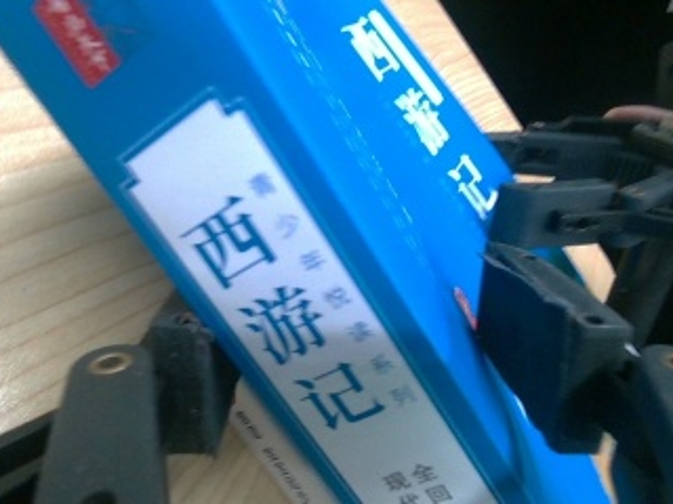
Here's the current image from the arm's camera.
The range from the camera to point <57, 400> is 9.5cm.
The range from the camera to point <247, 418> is 11.5cm.
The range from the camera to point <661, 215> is 16.3cm.
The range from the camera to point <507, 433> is 8.1cm.
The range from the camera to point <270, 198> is 6.1cm.
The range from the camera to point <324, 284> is 6.5cm.
